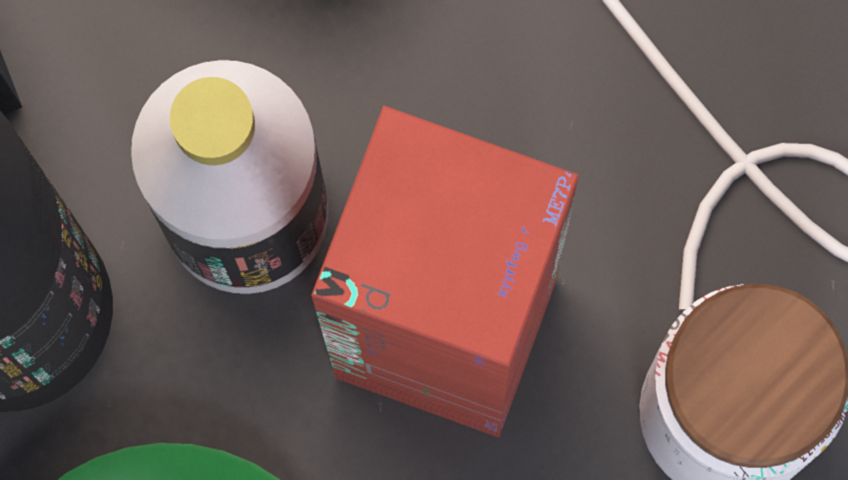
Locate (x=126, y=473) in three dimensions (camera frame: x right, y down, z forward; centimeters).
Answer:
(-12.1, 9.5, 113.8)

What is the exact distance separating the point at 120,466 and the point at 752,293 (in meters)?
0.27

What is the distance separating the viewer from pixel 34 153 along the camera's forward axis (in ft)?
3.88

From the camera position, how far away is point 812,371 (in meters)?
1.04

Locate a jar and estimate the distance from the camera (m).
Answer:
(745, 387), 1.041 m

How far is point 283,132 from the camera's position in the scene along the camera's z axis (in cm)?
104.0

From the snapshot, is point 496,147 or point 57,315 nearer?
point 496,147

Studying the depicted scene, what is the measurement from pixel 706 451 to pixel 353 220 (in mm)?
177

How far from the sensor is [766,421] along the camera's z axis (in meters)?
1.04

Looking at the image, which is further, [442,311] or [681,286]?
[681,286]

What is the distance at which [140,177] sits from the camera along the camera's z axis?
1.05 meters

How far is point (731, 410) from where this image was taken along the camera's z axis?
1039 millimetres

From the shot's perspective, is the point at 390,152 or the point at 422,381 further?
the point at 422,381

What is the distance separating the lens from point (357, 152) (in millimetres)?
1180

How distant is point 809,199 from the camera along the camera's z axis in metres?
1.17

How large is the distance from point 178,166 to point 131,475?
0.17m

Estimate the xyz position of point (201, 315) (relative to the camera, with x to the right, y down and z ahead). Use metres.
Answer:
(-0.093, 0.032, 1.167)

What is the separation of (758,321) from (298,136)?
186mm
